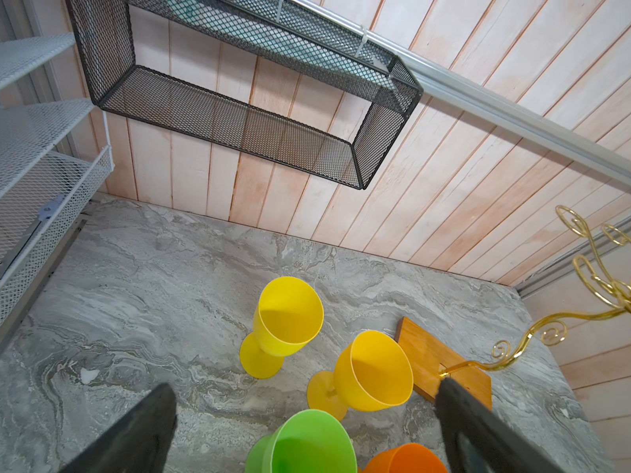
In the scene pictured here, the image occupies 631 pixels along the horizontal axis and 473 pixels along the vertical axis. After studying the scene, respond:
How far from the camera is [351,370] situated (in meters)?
0.30

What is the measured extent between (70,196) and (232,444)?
35.7 centimetres

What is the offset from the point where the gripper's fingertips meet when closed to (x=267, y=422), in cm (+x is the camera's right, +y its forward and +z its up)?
(-6.7, 29.0, -20.4)

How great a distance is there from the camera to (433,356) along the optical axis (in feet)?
1.79

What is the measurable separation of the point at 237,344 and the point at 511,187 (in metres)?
0.64

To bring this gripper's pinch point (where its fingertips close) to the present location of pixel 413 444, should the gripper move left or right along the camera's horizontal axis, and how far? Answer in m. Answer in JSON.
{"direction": "right", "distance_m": 0.108}

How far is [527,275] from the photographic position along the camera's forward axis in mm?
835

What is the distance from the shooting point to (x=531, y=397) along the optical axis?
602 mm

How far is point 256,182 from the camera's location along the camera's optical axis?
1.774ft

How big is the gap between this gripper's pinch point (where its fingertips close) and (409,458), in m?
0.29

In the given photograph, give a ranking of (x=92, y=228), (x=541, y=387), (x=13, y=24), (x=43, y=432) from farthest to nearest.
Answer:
(x=541, y=387) > (x=92, y=228) > (x=13, y=24) > (x=43, y=432)

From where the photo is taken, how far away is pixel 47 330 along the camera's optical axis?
348 millimetres

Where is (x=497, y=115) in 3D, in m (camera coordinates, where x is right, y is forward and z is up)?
(0.282, 0.431, 0.176)

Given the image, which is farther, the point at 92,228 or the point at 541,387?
the point at 541,387

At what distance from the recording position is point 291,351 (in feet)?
1.03

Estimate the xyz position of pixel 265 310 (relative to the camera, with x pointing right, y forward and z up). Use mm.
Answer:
(-72, 371, -98)

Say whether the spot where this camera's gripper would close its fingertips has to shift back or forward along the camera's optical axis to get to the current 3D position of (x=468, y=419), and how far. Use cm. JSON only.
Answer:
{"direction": "back", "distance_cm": 1.7}

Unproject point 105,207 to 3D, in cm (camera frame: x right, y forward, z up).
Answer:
(-40.0, 48.9, 5.1)

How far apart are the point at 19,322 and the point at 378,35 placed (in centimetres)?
60.7

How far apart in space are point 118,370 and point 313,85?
48.4 centimetres

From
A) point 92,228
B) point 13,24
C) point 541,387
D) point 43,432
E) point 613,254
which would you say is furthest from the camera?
point 613,254

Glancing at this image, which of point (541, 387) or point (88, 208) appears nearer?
point (88, 208)

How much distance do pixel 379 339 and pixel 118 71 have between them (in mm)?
450

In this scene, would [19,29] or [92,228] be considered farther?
[92,228]

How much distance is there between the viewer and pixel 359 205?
1.981 ft

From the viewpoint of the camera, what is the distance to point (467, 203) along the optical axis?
2.042ft

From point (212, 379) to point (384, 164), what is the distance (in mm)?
468
